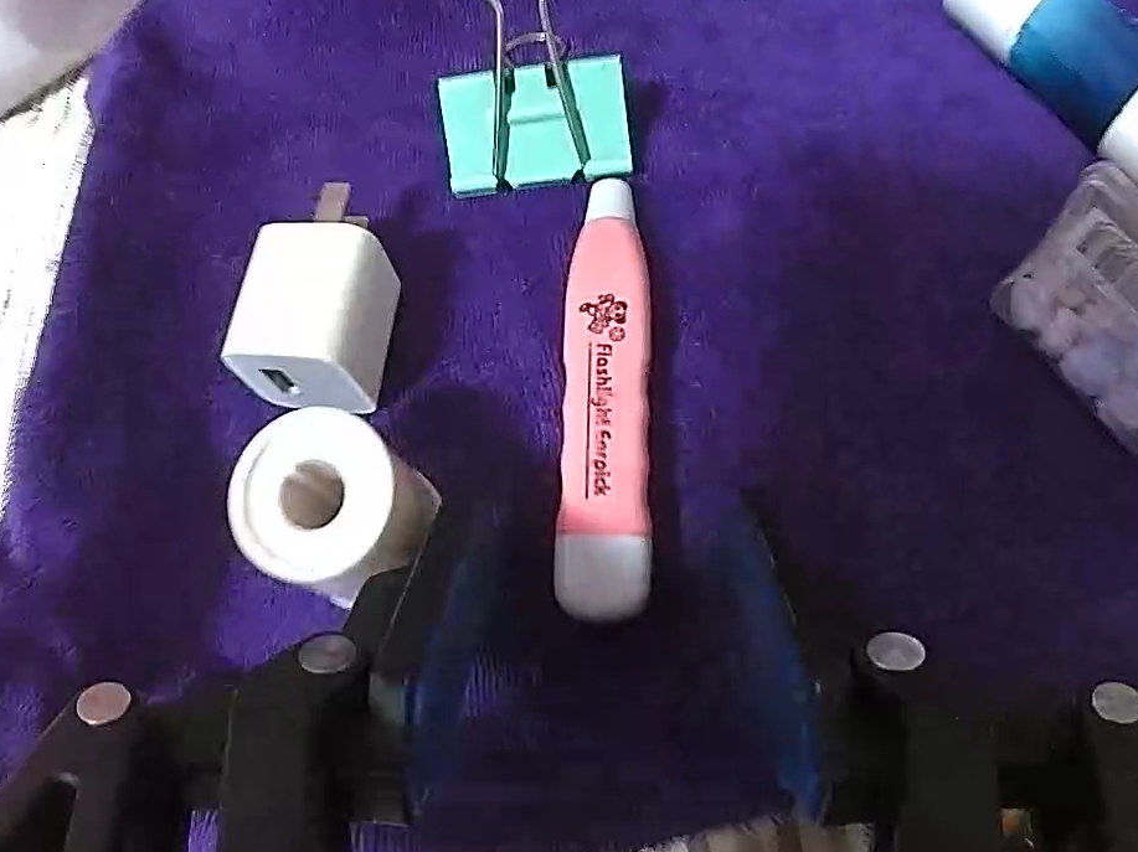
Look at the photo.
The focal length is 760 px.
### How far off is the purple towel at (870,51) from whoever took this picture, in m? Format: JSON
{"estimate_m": 0.189}

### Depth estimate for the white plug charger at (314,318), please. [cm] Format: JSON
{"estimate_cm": 12.8}

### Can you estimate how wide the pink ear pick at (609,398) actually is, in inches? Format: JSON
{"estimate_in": 0.6}

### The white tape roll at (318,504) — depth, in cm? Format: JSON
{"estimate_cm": 11.4}

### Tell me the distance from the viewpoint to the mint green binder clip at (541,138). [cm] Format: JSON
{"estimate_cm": 16.6}

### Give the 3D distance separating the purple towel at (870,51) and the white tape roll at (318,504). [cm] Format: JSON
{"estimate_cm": 17.2}

